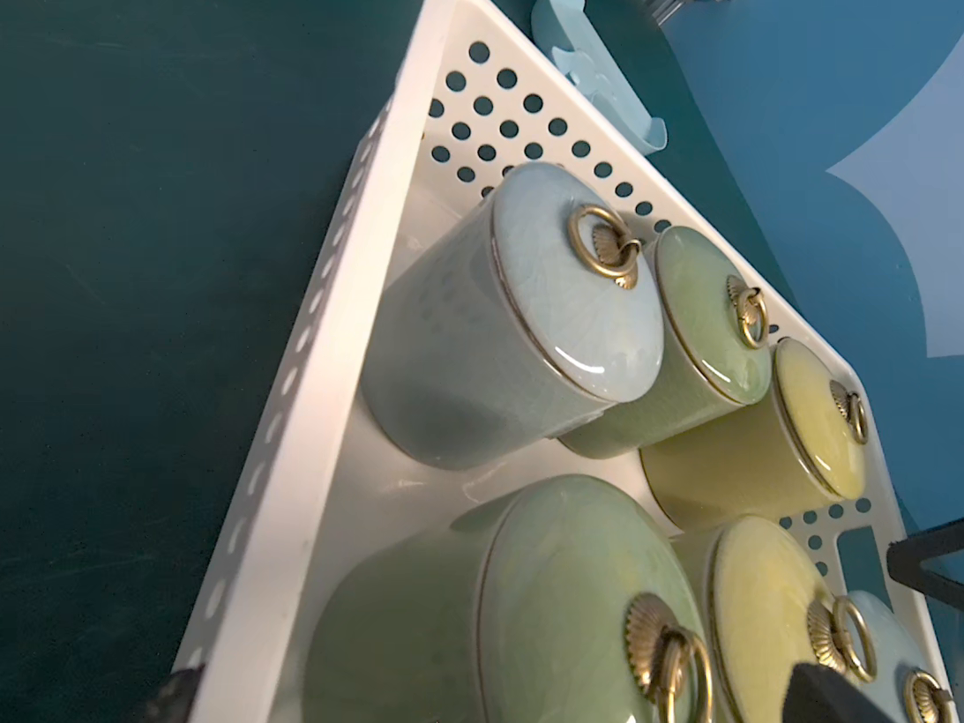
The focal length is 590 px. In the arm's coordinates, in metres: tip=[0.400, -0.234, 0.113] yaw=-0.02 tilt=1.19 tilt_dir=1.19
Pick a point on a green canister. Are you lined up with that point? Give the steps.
Green canister: pixel (715, 368)
Going straight down, the gripper lands at: (264, 708)
Gap right in the picture ~ 0.113 m
Gap up in the picture ~ 0.104 m
Picture right, in the arm's axes = (cos(yaw), sin(yaw)) = (cos(-0.02), sin(-0.02)) = (1.000, -0.020)
Picture up, in the arm's axes = (-sin(yaw), cos(yaw)) = (0.020, 1.000)
Move = gap right * picture right + gap up * picture up = 0.113 * (1.000, -0.020) + 0.104 * (0.020, 1.000) = (0.115, 0.102) m
Target = tip + move = (0.400, -0.234) + (0.115, 0.102) = (0.515, -0.132) m
Length of the move = sqrt(0.115**2 + 0.102**2) = 0.154 m
Lined up (within 0.02 m)? 0.154 >= 0.02, so no
